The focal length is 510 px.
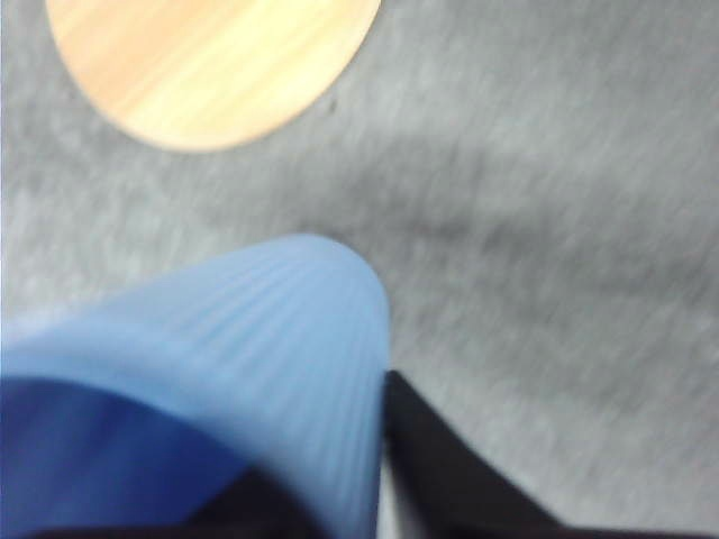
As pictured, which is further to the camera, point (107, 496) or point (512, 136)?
point (512, 136)

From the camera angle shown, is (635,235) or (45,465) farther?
(635,235)

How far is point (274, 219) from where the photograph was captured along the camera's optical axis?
0.190 meters

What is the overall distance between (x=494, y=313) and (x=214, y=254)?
10.8cm

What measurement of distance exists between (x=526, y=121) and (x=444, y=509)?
0.128 metres

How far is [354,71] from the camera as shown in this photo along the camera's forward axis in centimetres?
18.0

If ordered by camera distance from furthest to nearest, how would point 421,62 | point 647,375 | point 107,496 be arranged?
point 421,62 > point 647,375 > point 107,496

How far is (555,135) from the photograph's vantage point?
0.523ft

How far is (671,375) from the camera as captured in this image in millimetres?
150

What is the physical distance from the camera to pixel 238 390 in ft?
0.388

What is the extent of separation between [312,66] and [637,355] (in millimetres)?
141

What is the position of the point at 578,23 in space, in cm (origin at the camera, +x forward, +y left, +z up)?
(15.7, -6.4, 7.6)

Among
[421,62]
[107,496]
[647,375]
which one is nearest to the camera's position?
[107,496]

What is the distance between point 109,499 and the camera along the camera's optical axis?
0.387 ft

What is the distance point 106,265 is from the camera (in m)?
0.215

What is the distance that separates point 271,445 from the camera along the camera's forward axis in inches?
3.89

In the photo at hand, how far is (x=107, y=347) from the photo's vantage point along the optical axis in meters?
0.156

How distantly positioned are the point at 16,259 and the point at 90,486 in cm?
15.5

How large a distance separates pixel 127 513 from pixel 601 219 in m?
0.150

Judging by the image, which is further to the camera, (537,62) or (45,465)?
(537,62)

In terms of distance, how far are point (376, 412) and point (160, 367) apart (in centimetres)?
6.1

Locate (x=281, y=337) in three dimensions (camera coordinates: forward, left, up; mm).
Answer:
(135, 23, -18)

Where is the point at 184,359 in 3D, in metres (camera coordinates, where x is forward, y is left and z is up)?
(0.135, 0.049, -0.024)
